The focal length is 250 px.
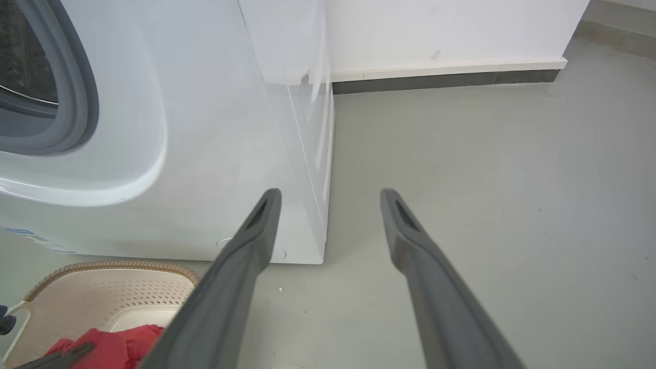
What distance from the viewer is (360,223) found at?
21.23 inches

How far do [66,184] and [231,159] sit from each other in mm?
286

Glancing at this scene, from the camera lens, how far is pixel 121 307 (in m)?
0.46

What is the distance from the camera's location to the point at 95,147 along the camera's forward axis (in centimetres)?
27.6

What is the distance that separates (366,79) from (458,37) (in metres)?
0.28

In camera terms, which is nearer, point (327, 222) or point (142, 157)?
point (142, 157)

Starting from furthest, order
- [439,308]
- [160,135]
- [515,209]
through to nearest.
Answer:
[515,209] > [160,135] > [439,308]

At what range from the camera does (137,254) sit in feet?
1.60

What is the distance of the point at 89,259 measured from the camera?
21.62 inches

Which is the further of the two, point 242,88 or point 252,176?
point 252,176

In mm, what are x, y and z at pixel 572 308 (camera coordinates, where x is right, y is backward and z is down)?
(402, -387, 208)

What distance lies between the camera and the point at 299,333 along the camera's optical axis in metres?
0.42

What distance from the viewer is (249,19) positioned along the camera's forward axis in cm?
15.6

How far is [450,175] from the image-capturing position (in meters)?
0.59

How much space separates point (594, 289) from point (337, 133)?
629 mm

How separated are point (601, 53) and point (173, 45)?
4.322ft

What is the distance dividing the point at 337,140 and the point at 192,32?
575mm

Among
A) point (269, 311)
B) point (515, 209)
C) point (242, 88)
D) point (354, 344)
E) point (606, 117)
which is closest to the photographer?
point (242, 88)

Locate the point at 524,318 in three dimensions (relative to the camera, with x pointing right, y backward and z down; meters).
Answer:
(0.319, -0.390, 0.220)

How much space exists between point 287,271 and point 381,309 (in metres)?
0.19

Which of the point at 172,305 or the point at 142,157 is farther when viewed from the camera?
the point at 172,305

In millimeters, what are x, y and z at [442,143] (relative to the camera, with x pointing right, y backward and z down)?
(303, -654, -100)

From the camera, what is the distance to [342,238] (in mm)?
521
